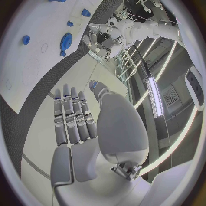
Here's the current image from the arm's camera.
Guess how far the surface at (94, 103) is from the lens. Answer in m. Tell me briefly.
Approximately 1.11 m.
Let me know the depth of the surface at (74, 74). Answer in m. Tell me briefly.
About 0.93 m from the camera.
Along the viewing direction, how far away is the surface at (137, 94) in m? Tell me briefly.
Around 2.07 m.
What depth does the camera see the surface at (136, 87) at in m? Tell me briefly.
Roughly 2.18 m.
